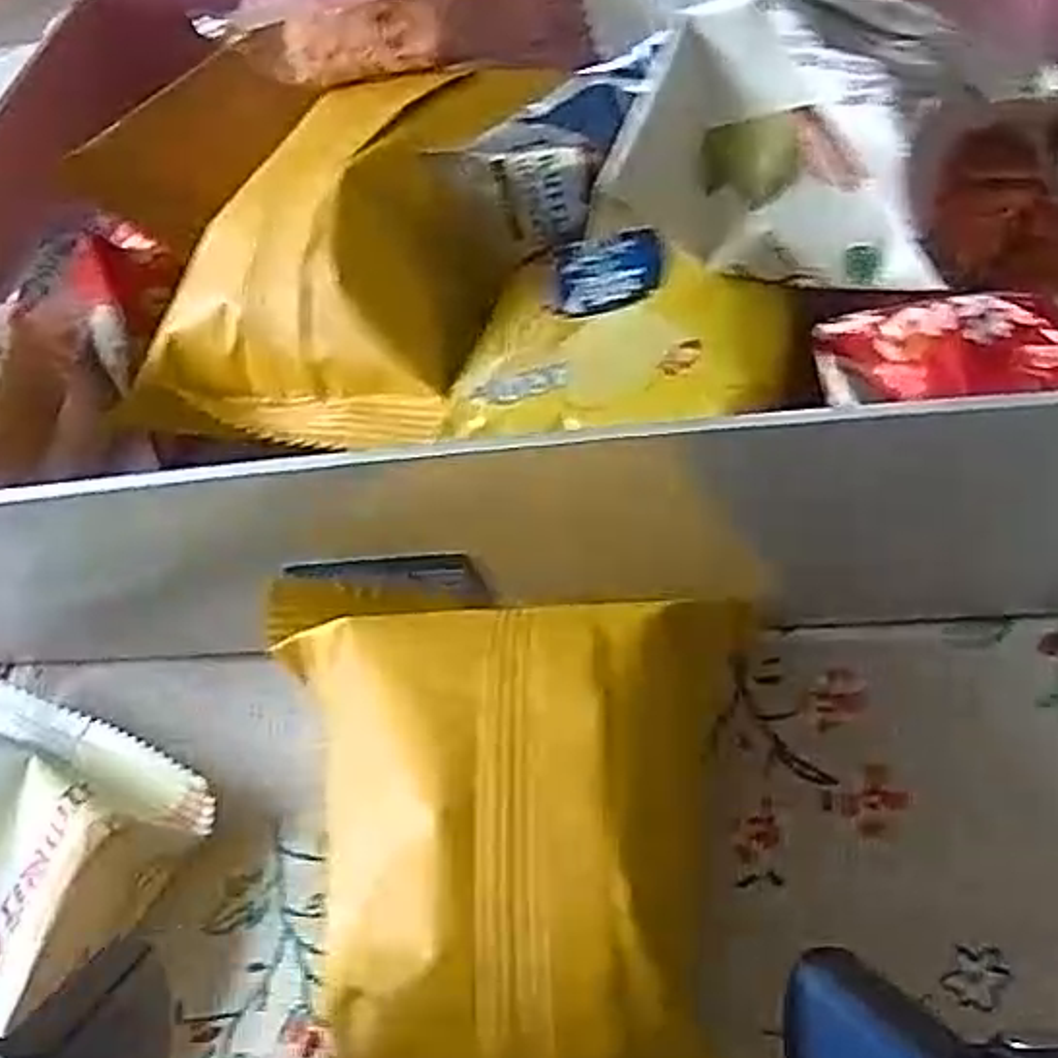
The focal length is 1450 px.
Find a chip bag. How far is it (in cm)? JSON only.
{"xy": [611, 328], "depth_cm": 22.2}
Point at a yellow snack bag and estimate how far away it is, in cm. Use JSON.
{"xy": [332, 303], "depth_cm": 23.4}
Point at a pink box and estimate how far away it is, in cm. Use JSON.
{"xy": [1010, 504], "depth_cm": 18.6}
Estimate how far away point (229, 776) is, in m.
0.23
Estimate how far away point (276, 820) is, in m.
0.23
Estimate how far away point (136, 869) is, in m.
0.22
